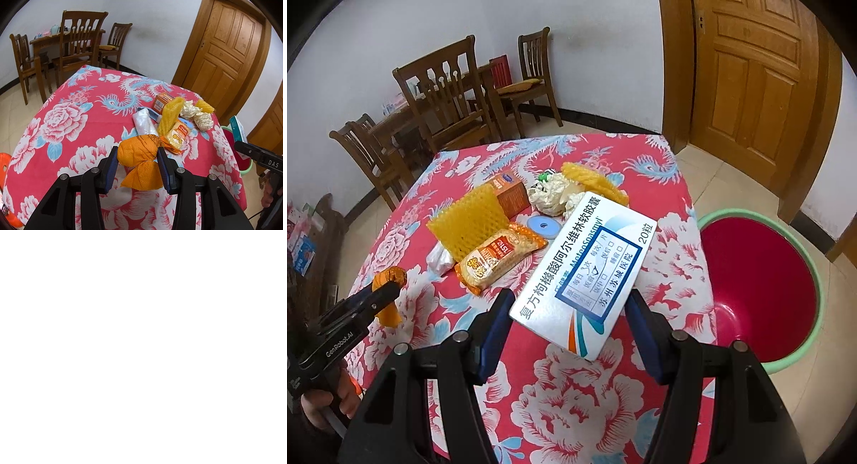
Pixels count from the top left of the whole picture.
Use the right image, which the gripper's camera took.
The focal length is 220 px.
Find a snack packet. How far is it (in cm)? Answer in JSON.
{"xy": [497, 261], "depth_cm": 22.3}
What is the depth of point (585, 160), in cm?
35.6
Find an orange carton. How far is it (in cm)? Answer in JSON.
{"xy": [508, 193], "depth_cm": 26.7}
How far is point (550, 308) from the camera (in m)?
0.102
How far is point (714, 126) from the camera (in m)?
1.080
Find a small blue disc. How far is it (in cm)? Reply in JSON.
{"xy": [543, 224], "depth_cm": 27.1}
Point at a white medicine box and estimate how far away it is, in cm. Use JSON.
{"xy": [586, 271], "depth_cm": 11.0}
